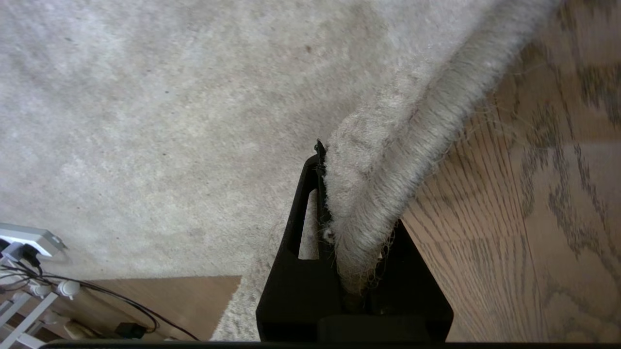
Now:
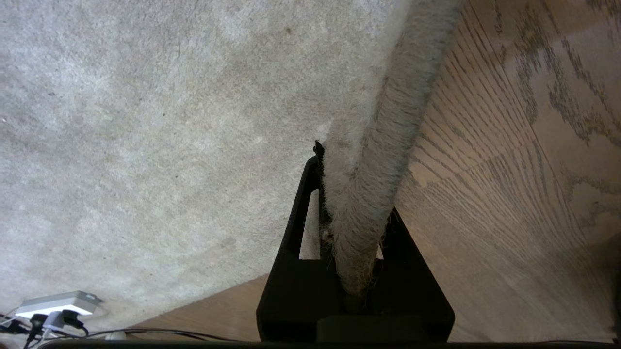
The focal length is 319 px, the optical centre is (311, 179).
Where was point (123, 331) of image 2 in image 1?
[78, 283]
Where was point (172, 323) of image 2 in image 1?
[126, 291]
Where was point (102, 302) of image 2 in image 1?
[65, 248]
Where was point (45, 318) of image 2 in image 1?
[7, 245]
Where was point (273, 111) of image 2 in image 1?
[271, 122]
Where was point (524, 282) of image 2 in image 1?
out of view
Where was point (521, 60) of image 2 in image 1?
[529, 152]
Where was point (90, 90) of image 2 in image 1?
[104, 47]
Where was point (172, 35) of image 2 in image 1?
[192, 20]
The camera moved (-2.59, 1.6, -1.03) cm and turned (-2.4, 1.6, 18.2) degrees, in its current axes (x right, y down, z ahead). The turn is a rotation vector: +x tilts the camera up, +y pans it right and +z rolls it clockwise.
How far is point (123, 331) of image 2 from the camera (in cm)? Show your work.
Match in image 1: (78, 283)
Lens distortion: small
Without the rotation = (78, 283) rotated by (2.4, -1.6, -18.2) degrees = (111, 339)
Parallax in x = 111 - 123 = -12 px
Pixels from centre = 111 - 311 = -200 px
Depth = (focal length * move right - pixels from centre * move ahead) / parallax = (319 * (-2.59) - (-200) * (-1.03)) / (-12) = (-826.21 - 206) / (-12) = -1032.21 / (-12) = 86.0 cm
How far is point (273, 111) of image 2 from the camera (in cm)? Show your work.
Match in image 1: (271, 122)
Lens distortion: small
Without the rotation = (271, 122) rotated by (2.4, -1.6, -18.2) degrees = (244, 125)
Parallax in x = 244 - 273 = -29 px
Pixels from centre = 244 - 311 = -67 px
Depth = (focal length * move right - pixels from centre * move ahead) / parallax = (319 * (-2.59) - (-67) * (-1.03)) / (-29) = (-826.21 - 69.01) / (-29) = -895.22 / (-29) = 30.9 cm
